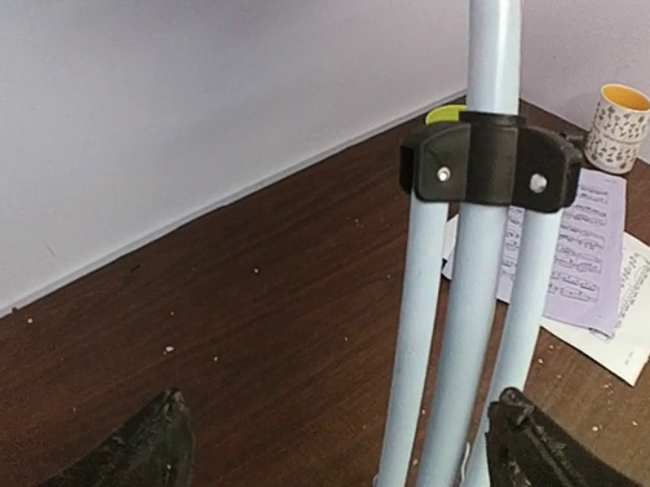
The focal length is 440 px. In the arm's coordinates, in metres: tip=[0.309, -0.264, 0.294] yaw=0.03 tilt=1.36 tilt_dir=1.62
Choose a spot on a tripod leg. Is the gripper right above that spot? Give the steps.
Tripod leg: pixel (425, 225)
Spot straight below the gripper: below the image
Offset right in the image: about 0.029 m
Offset up in the image: about 0.067 m
Image right, in the arm's axes = (cos(yaw), sin(yaw)) = (cos(0.03), sin(0.03)) = (1.000, 0.030)
Image up, in the arm's axes = (-sin(yaw), cos(yaw)) = (-0.030, 1.000)
Move = offset right * image right + offset up * image up = 0.029 * (1.000, 0.030) + 0.067 * (-0.030, 1.000) = (0.027, 0.068) m
New position = tip + move = (0.309, -0.264) + (0.027, 0.068) = (0.336, -0.196) m
Length of the move = sqrt(0.027^2 + 0.068^2) = 0.073 m
Lined up (within 0.02 m)? 0.073 >= 0.02, so no
